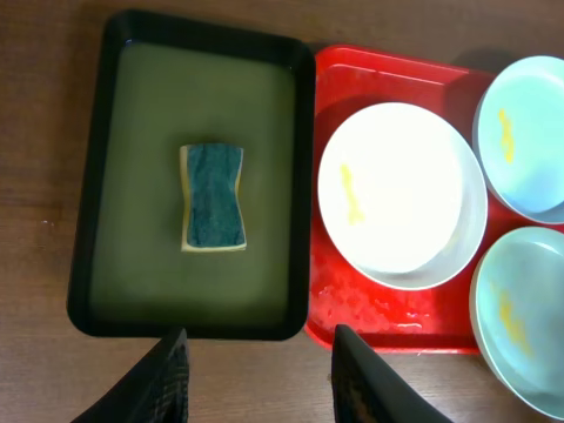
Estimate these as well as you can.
**Which direction in the picture, left or right, would the sponge travel if it were pushed directly away from the gripper?**
left

**If the pale blue plate located at (550, 322) were knocked straight sideways toward the farther of the photo's left and right edges, which edge would it head for, right or left?**
left

**Which side of the frame should the arm head for if it wants to touch the pale blue plate located at (550, 322): right or left?**
right

